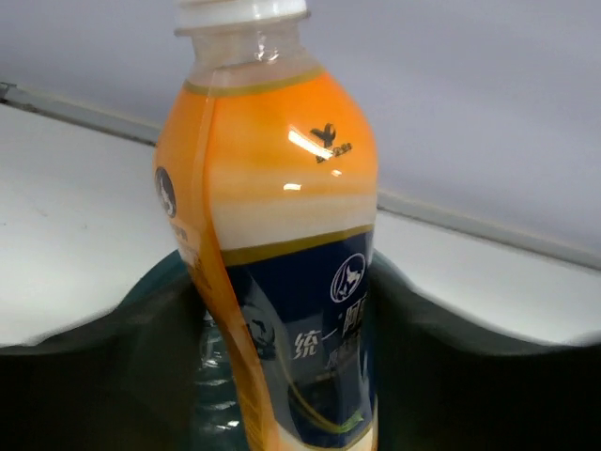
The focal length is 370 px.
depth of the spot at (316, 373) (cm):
12.3
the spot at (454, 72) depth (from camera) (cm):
36.3
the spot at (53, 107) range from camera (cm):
50.8
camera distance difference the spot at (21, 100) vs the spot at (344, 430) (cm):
36.1
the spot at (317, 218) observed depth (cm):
9.7
